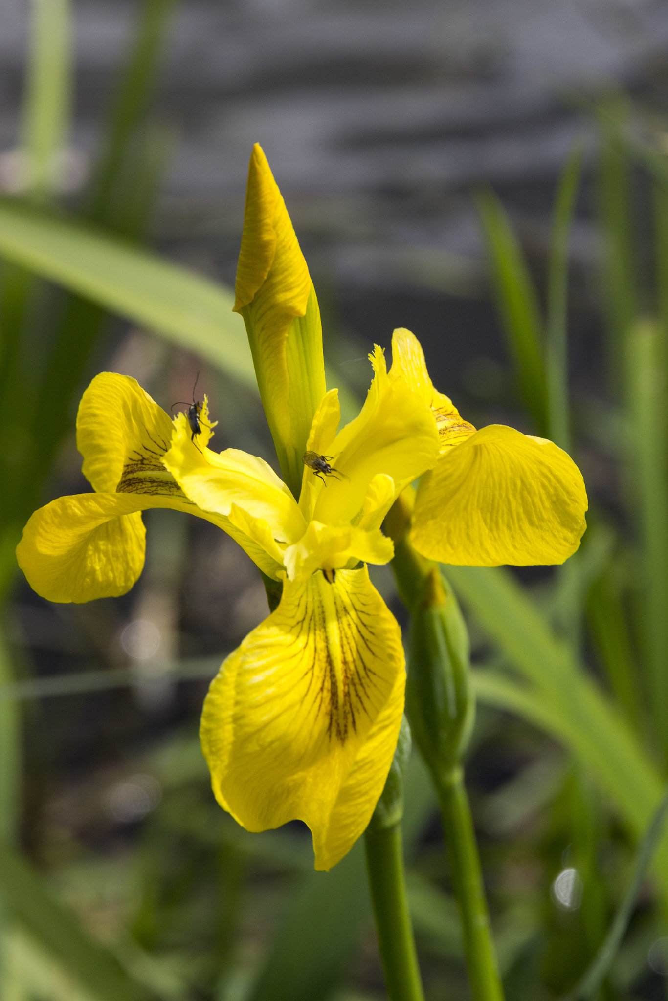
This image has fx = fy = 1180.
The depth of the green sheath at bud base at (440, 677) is 22.1 centimeters.
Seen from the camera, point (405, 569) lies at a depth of 21.8 centimeters.
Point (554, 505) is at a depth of 20.0 centimeters.
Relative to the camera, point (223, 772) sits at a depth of 17.7 centimeters.
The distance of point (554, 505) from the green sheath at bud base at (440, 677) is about 4.3 centimeters.
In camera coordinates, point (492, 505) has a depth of 20.3 centimeters.
